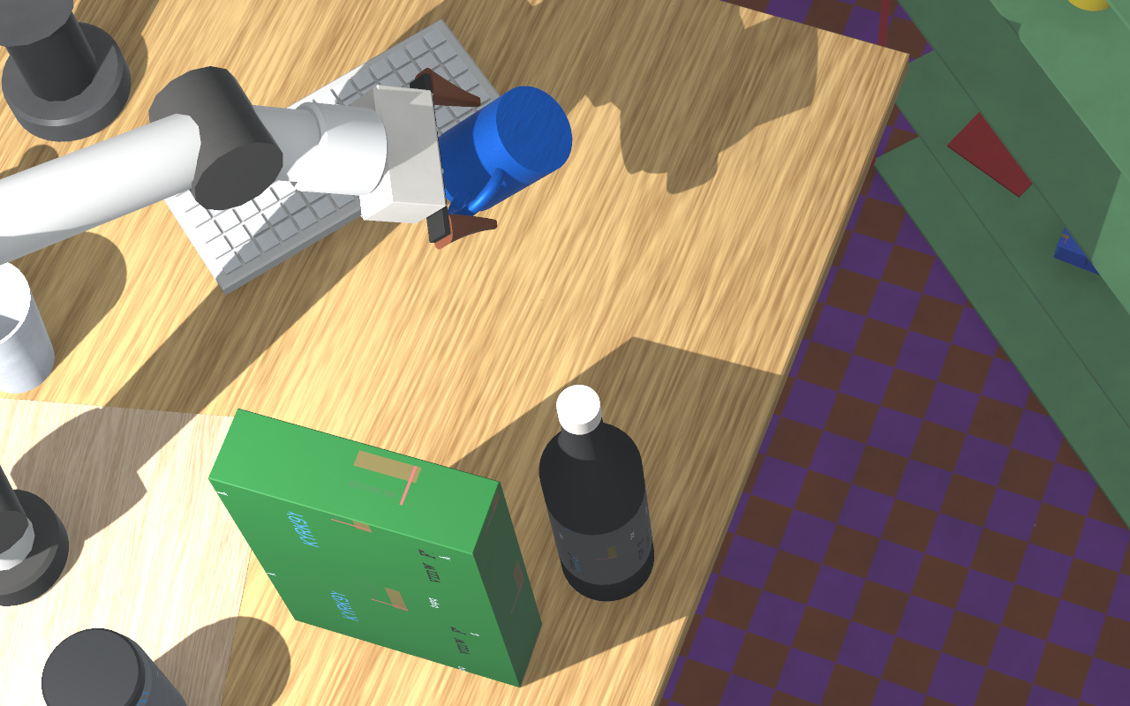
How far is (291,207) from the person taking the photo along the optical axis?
6.209 ft

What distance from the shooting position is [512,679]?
1.687 meters

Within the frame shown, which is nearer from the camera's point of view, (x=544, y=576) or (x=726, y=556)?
(x=544, y=576)

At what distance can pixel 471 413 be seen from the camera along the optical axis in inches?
71.30

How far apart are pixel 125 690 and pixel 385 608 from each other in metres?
0.199

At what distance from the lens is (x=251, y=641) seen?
174.0 centimetres

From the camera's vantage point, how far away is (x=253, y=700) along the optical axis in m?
1.719

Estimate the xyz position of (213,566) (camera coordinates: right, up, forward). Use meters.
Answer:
(-0.288, -0.175, 1.770)

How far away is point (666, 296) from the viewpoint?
1843 millimetres

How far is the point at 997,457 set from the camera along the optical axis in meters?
2.472

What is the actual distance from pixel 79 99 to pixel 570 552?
2.135 feet

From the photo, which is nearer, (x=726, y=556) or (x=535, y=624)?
(x=535, y=624)

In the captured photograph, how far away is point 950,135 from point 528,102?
89.9cm

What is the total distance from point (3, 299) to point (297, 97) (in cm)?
32.5

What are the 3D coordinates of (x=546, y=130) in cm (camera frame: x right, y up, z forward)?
(-1.4, 17.3, 167.5)

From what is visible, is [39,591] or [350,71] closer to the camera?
[39,591]

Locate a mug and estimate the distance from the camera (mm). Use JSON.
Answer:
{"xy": [503, 149], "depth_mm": 1648}

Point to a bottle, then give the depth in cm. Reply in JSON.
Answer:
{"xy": [596, 500], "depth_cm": 155.1}

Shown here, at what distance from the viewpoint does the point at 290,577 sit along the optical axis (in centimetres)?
163.2
